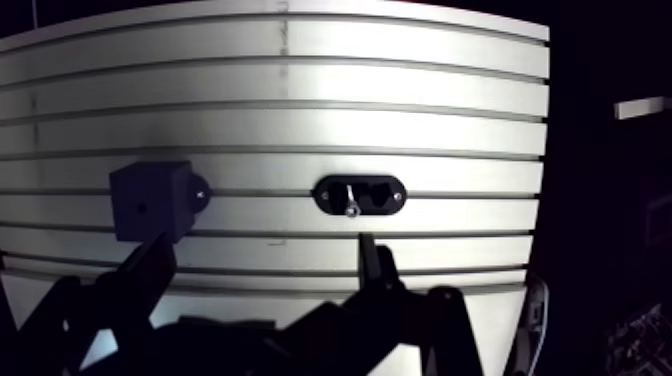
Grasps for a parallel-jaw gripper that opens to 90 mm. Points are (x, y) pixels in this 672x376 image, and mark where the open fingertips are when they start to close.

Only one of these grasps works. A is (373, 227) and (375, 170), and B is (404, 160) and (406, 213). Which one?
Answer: A

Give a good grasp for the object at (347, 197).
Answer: [[367, 226], [371, 171]]

